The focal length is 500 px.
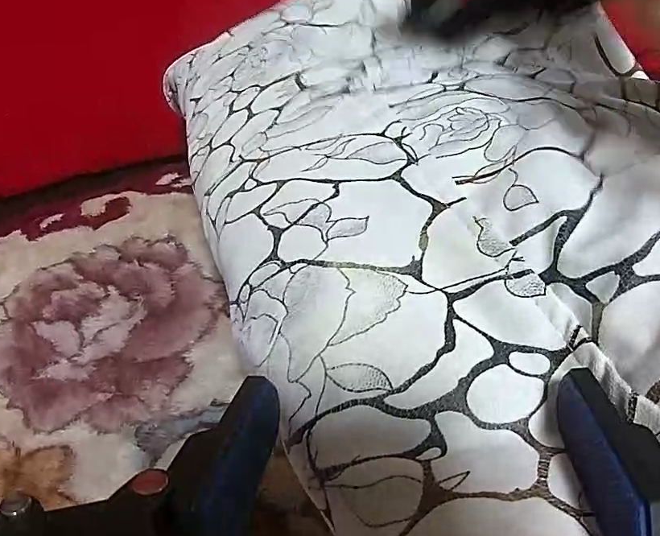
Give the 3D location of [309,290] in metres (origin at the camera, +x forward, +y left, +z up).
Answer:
(0.139, 0.006, -0.006)

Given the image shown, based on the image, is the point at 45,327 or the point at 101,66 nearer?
the point at 45,327

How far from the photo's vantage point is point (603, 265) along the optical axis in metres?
0.121

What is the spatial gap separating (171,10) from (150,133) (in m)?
0.114

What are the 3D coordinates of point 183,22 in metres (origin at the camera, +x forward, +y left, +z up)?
(0.383, 0.136, 0.210)

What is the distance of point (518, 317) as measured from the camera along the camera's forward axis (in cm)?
11.5

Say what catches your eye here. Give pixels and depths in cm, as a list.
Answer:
- rose-patterned throw (38, 344): 22.1 cm
- big red cushion (158, 6): 37.7 cm
- white garment (455, 264): 12.9 cm

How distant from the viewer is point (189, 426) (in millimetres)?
189

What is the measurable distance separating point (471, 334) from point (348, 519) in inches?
2.11

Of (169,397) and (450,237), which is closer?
(450,237)

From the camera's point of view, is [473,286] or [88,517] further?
[473,286]

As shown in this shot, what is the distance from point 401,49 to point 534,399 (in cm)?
17.8

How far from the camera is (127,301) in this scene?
9.65 inches

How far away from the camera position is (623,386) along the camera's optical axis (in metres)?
0.099

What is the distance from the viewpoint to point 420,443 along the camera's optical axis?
102 millimetres

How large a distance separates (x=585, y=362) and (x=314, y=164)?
0.114 m

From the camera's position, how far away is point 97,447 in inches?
7.07

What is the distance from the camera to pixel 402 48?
21.9 centimetres
